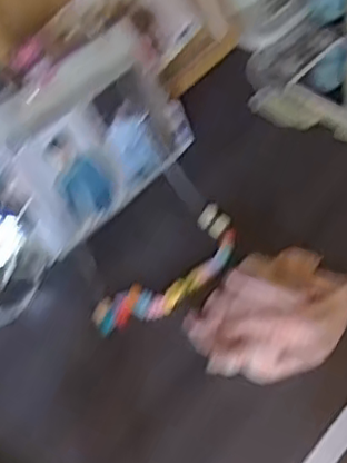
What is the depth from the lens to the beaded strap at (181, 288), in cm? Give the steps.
Opposite edges: (101, 335), (230, 219)
Actual size across the view ≈ 13.9 cm
Size in pixels = sqrt((230 - 101)^2 + (335 - 219)^2) = 173 px
Focal length ≈ 710 px
Depth = focal length * actual size / size in pixels = 710 * 13.9 / 173 = 57.0 cm
